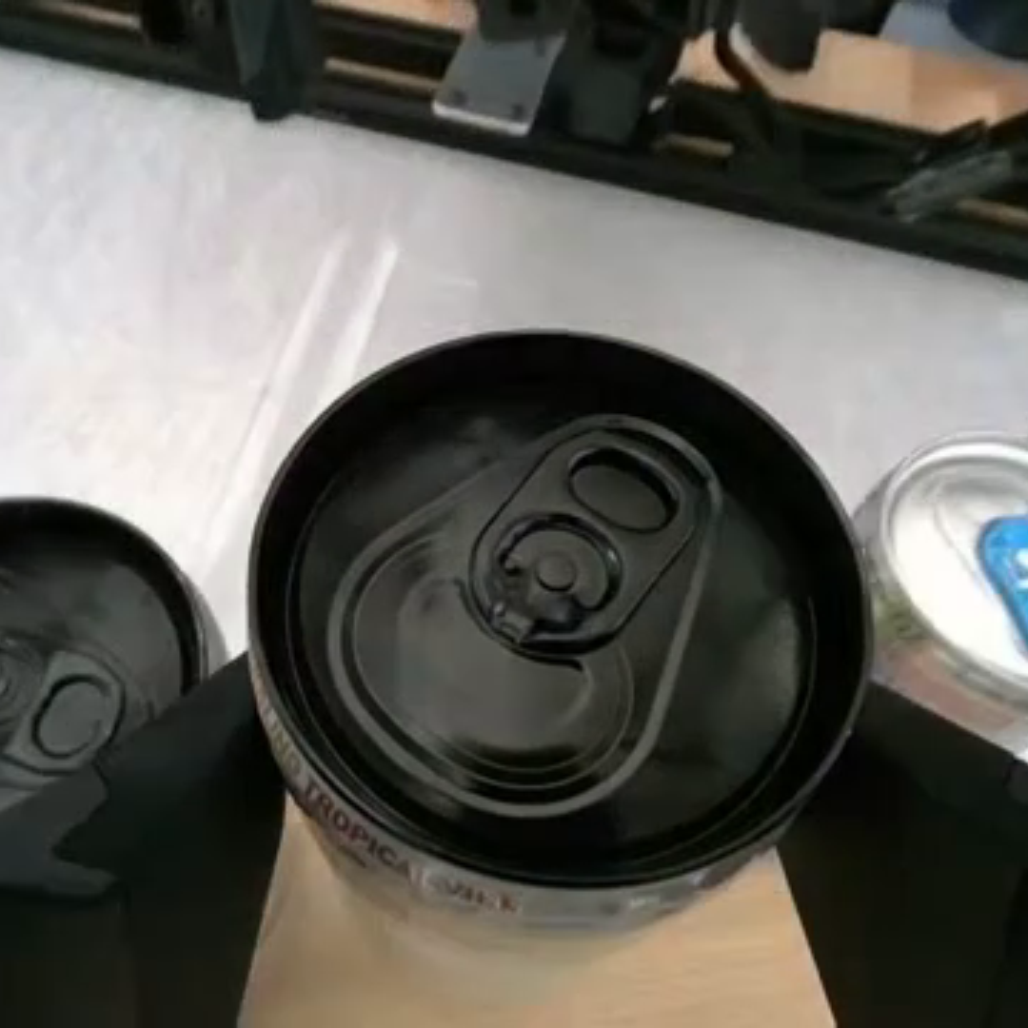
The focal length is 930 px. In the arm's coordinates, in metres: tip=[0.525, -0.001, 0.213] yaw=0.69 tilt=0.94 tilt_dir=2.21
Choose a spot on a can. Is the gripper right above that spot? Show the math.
Can: at (558, 643)
Going straight down, the gripper lands at: (501, 685)
Error right in the picture ≈ 0.000 m
Error up in the picture ≈ -0.009 m, after correcting for the viewing angle (in raw pixels, the point is above the landing spot)
Picture right, in the arm's axes = (cos(yaw), sin(yaw)) = (cos(0.69), sin(0.69)) = (0.771, 0.637)
Picture up, in the arm's axes = (-sin(yaw), cos(yaw)) = (-0.637, 0.771)
Move = error right × picture right + error up × picture up = 0.000 × (0.771, 0.637) + (-0.009) × (-0.637, 0.771) = (0.006, -0.007) m
Target = tip + move = (0.525, -0.001) + (0.006, -0.007) = (0.531, -0.008) m
Distance to move = √(0.006² + (-0.007)²) = 0.009 m
Lined up (within 0.02 m)? 0.009 < 0.02, so yes
